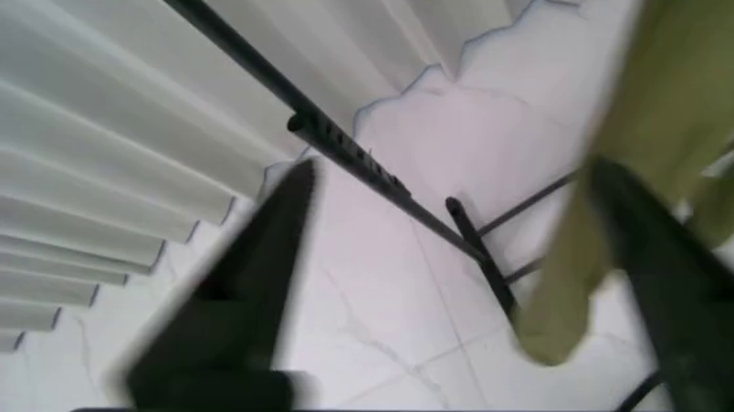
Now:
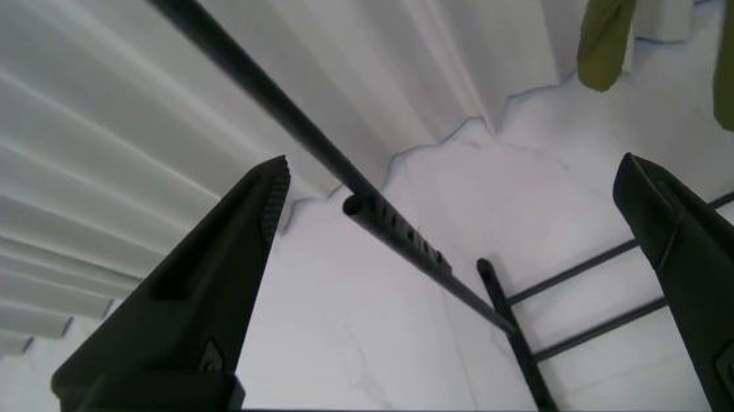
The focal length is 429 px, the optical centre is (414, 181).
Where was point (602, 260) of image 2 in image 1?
[561, 184]
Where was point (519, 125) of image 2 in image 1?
[476, 68]
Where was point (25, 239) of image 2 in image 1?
out of view
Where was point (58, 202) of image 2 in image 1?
[24, 187]
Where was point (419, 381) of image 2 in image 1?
[402, 317]
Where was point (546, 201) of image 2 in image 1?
[507, 137]
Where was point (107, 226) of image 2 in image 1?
[79, 208]
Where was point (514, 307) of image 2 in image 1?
[483, 238]
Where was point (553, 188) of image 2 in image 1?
[512, 124]
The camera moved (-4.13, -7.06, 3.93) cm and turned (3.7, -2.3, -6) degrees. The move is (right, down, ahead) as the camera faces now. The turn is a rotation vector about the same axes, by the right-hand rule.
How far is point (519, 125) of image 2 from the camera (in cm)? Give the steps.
In image 1: (476, 68)
Lens distortion: small
Corrected for the turn = (476, 68) rotated by (-3.7, 2.3, 6) degrees = (503, 104)
Shift in y = 104 − 125 = -21 px
Pixels from centre = 104 − 181 = -77 px
Depth = (focal length × move down − pixels from centre × move ahead) / shift = (429 × (-7.06) − (-77) × 3.93) / (-21) = (-3028.74 − (-302.61)) / (-21) = -2726.13 / (-21) = 129.8 cm
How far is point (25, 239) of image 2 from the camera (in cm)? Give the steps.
In image 1: out of view, so can't triangulate
Estimated depth ≈ 117.9 cm
